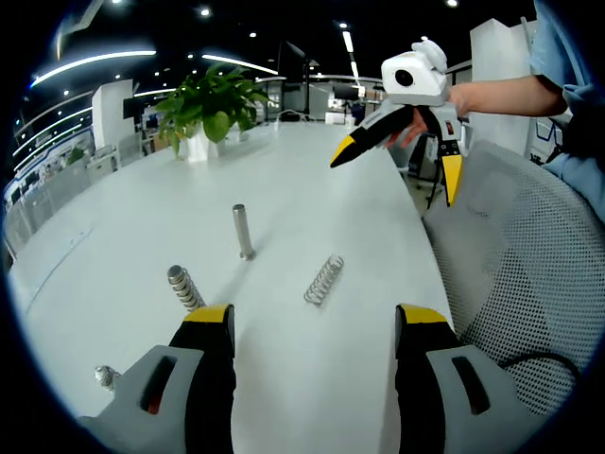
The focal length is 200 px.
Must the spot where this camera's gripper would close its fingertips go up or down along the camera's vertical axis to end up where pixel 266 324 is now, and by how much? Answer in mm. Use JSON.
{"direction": "down", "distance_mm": 20}

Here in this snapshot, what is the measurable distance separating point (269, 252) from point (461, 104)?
1.038 feet

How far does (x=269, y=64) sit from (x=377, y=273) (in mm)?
6286

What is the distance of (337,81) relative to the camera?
4.893 metres

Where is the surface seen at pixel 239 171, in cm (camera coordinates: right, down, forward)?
(-16.3, -11.3, 43.0)

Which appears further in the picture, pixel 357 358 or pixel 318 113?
pixel 318 113

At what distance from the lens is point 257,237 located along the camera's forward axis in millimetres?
226

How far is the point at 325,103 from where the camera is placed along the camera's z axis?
5.097m

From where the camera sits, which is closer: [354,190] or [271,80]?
[354,190]

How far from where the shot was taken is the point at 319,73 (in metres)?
4.689

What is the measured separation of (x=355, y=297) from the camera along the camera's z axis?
0.159 m

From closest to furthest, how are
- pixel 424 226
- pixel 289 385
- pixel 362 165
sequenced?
1. pixel 289 385
2. pixel 424 226
3. pixel 362 165

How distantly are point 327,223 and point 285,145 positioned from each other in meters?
0.525

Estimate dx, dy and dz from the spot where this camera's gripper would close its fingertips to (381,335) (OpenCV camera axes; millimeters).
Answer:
(50, 27, 11)

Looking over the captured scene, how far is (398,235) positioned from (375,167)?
294 mm

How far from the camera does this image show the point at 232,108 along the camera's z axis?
1.548ft

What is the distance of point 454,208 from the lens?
217mm

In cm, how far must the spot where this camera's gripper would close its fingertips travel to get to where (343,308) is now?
4.3

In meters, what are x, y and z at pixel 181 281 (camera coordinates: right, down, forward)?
(-0.080, 0.037, 0.101)

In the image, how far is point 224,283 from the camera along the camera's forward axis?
0.544 ft

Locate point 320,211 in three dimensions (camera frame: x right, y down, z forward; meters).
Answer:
(0.014, -0.013, 0.282)

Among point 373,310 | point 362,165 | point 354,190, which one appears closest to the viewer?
point 373,310

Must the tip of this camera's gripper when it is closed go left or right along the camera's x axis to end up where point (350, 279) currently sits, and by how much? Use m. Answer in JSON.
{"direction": "right", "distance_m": 0.033}

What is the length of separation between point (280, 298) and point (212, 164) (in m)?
0.474

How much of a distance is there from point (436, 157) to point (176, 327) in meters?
2.358

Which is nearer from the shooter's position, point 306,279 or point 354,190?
point 306,279

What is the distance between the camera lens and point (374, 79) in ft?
15.025
